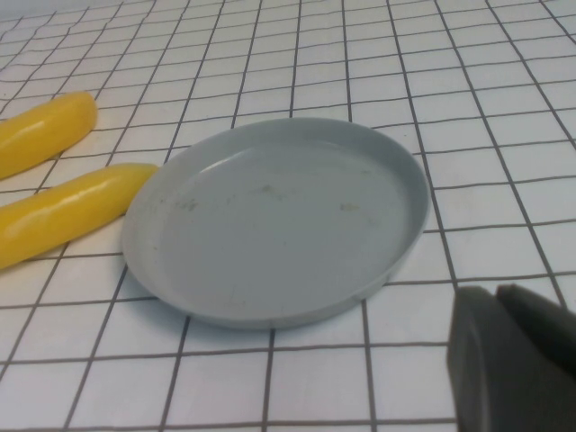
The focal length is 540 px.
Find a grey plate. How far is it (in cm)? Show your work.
Location: (271, 217)
Edges: (121, 240), (427, 208)
Span in the image = √((427 − 121)² + (240 − 208)²) = 308 px
Actual span ≈ 18.9 cm
Distance = focal length × actual span ÷ span in the image = 540 × 18.9 ÷ 308 = 33.1 cm
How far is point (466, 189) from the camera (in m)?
0.357
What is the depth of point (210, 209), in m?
0.376
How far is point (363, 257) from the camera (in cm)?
31.9
